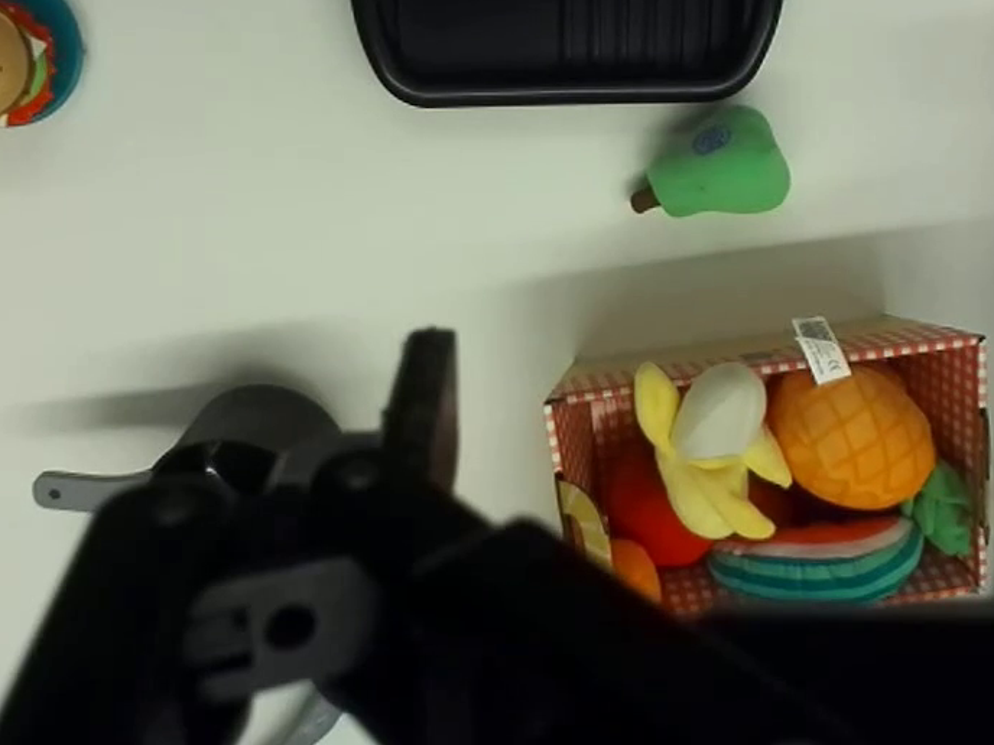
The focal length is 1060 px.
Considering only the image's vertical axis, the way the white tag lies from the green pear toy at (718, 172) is down.
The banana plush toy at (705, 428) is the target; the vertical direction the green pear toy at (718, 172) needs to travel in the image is down.
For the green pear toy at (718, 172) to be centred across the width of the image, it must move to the left.
